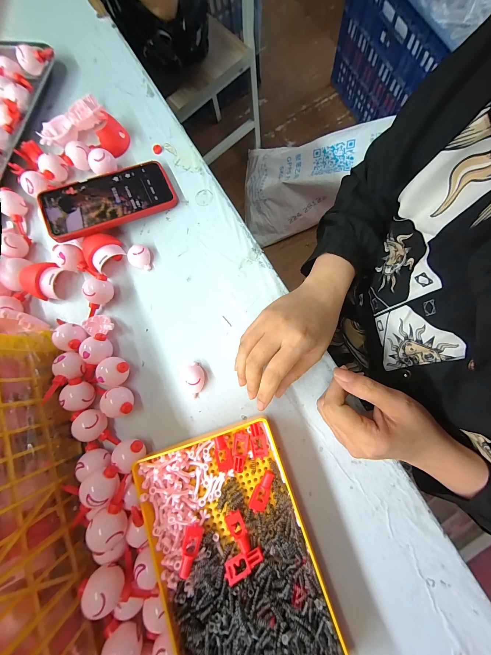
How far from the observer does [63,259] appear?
1.005 ft

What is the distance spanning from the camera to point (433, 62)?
0.737m

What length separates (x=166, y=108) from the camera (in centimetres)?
36.4

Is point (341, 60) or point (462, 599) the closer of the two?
point (462, 599)

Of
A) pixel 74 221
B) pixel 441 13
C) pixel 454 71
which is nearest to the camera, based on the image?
pixel 454 71

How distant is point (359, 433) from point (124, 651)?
0.293 m

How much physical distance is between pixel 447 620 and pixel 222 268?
42.8 cm

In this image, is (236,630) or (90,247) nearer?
(236,630)

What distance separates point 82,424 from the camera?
0.271 meters

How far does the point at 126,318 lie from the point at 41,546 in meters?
0.236

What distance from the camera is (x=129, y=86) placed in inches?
14.95

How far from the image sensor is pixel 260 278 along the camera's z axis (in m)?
0.303

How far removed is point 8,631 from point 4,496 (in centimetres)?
9.5

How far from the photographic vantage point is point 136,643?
225mm

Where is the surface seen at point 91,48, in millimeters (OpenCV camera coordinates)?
(-259, -468, 400)

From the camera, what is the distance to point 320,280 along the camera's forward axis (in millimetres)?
271

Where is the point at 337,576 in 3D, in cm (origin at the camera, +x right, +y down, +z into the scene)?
(9.4, 25.3, 24.2)

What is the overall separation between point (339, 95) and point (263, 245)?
0.848 metres

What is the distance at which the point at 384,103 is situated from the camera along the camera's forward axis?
974 millimetres

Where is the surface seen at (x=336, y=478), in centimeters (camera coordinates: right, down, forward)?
(9.8, 16.3, 25.7)

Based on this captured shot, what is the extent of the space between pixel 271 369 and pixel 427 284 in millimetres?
158

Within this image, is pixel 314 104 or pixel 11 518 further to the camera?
pixel 314 104

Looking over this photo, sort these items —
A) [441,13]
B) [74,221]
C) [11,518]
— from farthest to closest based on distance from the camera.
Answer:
[441,13], [74,221], [11,518]
